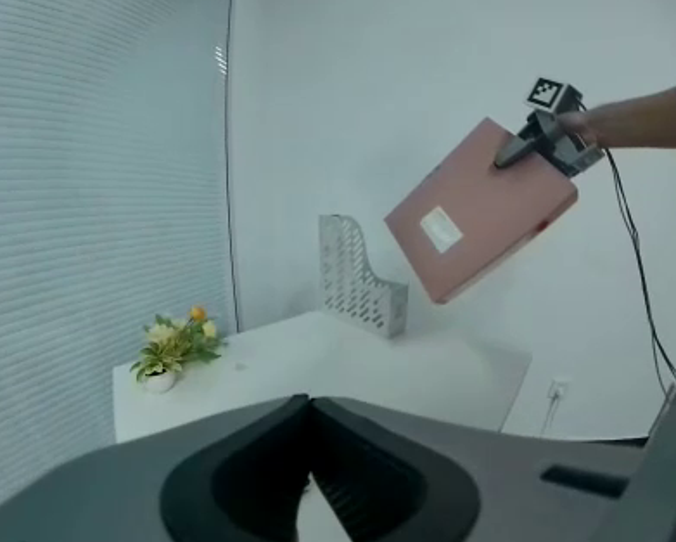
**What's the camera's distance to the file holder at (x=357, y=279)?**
~71.6 cm

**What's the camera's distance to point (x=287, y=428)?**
~8.7 cm

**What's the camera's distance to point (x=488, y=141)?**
~45.3 cm

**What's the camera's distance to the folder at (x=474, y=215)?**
~43.7 cm

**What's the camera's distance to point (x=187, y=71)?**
~69.3 cm

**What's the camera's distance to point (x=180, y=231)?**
~76.6 cm

